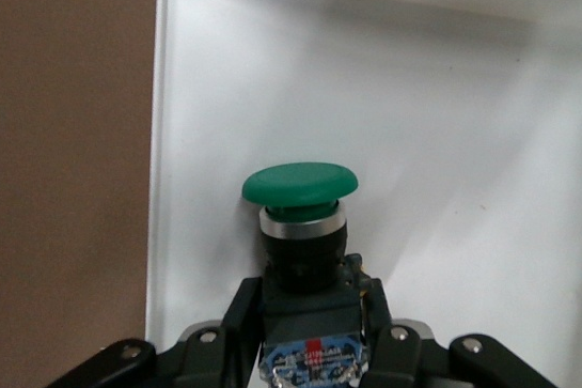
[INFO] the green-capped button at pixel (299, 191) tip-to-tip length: 0.036 meters
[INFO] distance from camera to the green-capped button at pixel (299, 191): 0.131 meters
